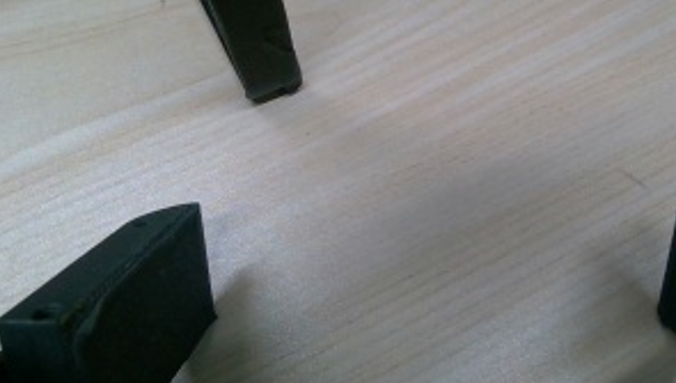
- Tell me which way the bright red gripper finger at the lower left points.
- It's black, not red, and points up and to the right.
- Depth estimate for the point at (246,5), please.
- 125 mm.
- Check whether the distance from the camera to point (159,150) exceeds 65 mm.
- Yes.
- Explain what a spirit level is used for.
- A spirit level is used to check whether a surface is perfectly horizontal or vertical.
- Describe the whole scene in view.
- A pale surface with a wood-grain pattern fills the view, with nothing resting on it that can be made out. Dark gripper fingers reach in from the top, the lower left and the right edge. Soft shadows fall across the surface.
